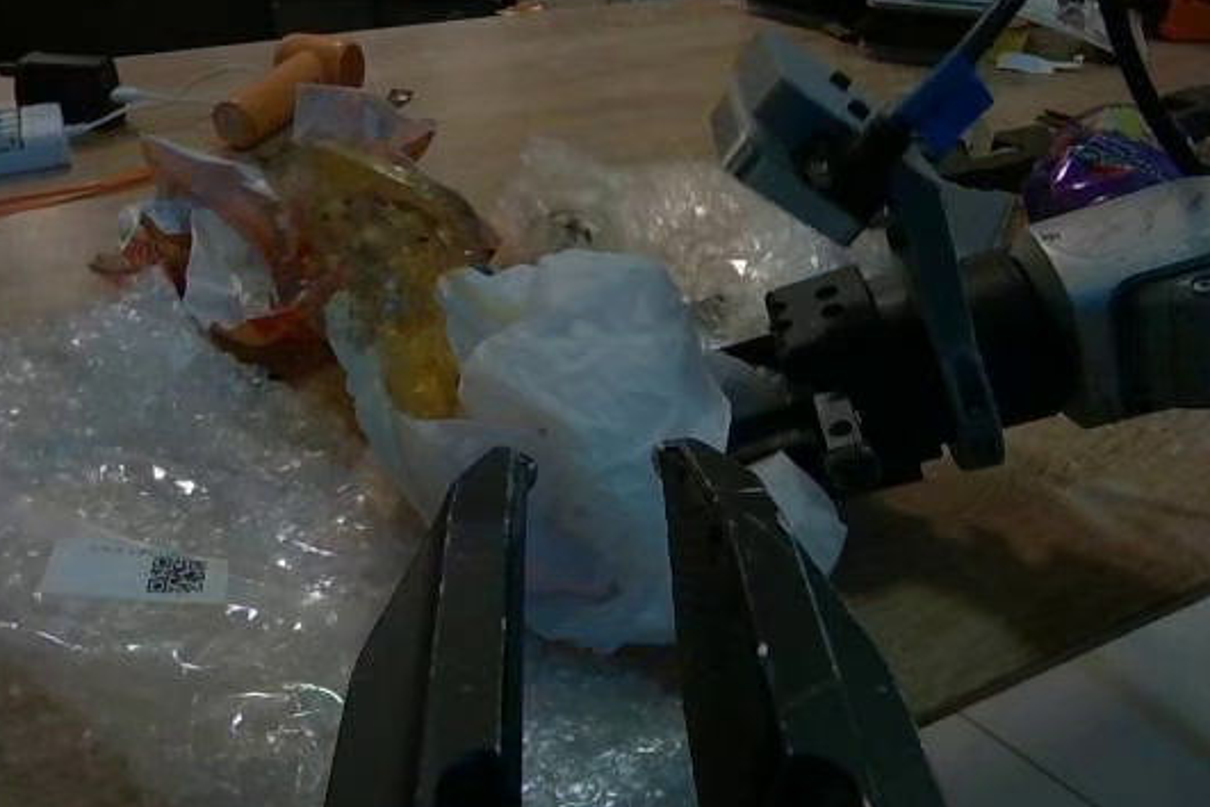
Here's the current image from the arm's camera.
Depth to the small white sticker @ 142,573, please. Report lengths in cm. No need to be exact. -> around 22cm
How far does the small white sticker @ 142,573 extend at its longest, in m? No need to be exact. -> around 0.04m
